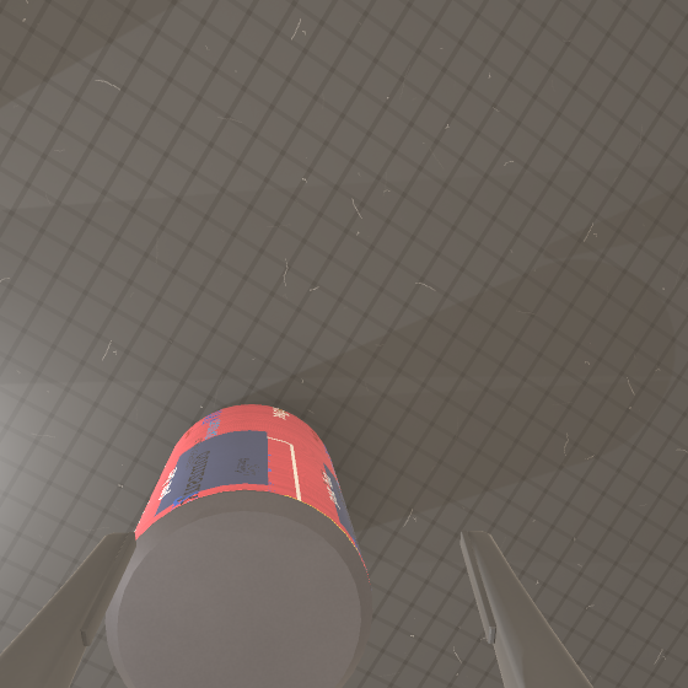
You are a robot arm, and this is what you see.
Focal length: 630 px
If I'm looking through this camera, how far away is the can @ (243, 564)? about 17.0cm
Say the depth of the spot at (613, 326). about 29.2cm
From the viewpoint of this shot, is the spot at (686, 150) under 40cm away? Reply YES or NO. YES
